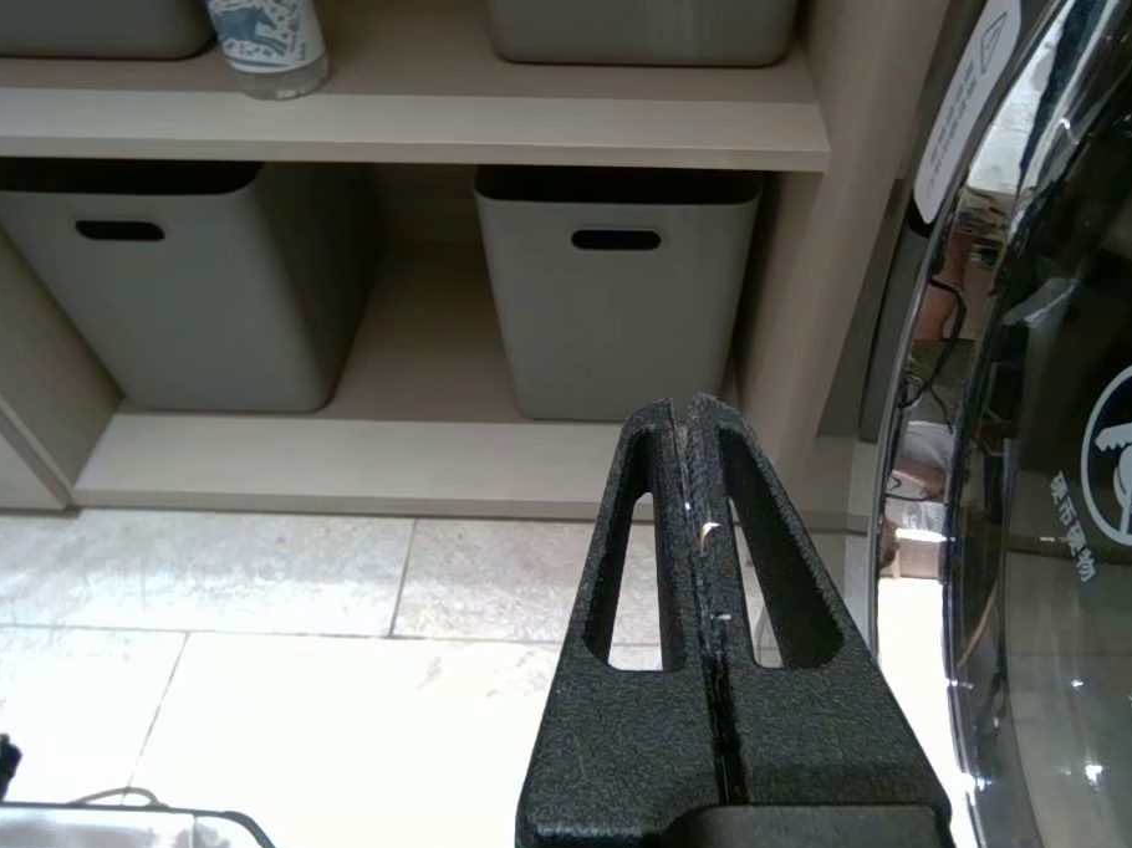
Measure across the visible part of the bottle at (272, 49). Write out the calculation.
Real span ~ 7.0 cm
Edge pixels: (222, 49), (325, 49)
Apparent span = 325 - 222 = 103 px
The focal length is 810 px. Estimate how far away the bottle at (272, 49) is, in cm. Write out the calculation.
Distance = focal length * real span / apparent span = 810 * 7.0 / 103 = 55.0 cm
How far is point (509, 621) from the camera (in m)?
0.821
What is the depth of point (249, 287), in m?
0.779
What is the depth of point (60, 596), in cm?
82.3
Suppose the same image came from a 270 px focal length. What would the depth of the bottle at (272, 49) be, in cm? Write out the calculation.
Distance = focal length * real span / apparent span = 270 * 7.0 / 103 = 18.3 cm
